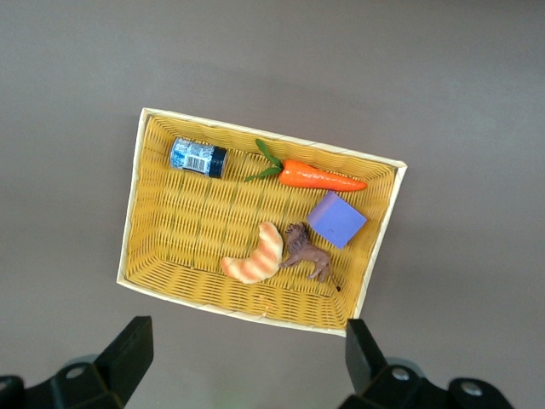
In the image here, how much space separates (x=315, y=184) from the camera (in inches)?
18.18

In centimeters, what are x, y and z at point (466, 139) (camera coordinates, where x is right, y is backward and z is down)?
(28.4, -48.4, -9.9)

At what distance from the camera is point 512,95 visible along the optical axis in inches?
18.59

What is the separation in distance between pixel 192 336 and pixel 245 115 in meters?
0.37

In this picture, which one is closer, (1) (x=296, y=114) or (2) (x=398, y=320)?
(1) (x=296, y=114)

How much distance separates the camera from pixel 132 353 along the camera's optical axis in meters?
0.13

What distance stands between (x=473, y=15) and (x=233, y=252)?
0.48 m

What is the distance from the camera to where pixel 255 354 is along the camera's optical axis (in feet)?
1.81

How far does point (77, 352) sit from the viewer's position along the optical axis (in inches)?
22.09

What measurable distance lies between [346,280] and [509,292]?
280 mm

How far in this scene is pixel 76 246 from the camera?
20.62 inches

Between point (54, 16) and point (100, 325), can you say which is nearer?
point (54, 16)

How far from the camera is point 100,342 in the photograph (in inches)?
21.92

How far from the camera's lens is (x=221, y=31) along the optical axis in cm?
45.5

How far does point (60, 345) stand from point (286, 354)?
389mm

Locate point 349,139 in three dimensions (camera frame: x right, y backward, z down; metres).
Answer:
(0.110, -0.484, -0.098)

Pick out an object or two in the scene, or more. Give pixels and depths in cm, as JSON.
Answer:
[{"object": "yellow basket", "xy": [264, 142], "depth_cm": 41.2}]
